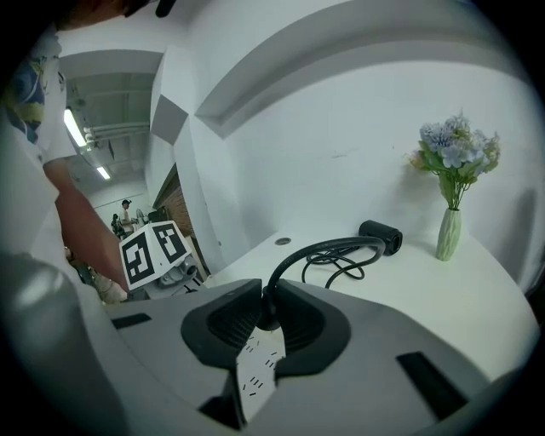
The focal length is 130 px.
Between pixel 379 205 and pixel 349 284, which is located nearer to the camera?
pixel 349 284

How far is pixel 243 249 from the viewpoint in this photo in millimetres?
812

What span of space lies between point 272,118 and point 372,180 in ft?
1.535

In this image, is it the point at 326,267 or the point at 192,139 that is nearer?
the point at 326,267

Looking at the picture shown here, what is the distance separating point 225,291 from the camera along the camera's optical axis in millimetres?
79

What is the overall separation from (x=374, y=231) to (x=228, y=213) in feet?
2.283

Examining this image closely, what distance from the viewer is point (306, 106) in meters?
0.391

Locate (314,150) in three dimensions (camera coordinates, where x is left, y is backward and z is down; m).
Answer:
(-0.154, -0.433, -0.242)

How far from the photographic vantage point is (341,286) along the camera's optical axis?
0.241 metres

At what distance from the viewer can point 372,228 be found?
0.320m

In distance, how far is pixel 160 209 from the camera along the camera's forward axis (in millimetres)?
2650

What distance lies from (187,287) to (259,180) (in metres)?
0.553

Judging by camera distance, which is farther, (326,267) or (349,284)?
(326,267)

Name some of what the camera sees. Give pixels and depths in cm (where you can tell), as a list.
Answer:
- black plug (265,320): 10.3 cm
- dryer (381,237)

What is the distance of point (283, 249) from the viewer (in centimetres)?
47.0

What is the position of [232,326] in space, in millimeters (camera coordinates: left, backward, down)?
(26, -65, 71)

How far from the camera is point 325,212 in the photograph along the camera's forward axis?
0.478m

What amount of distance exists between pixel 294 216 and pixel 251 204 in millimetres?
267
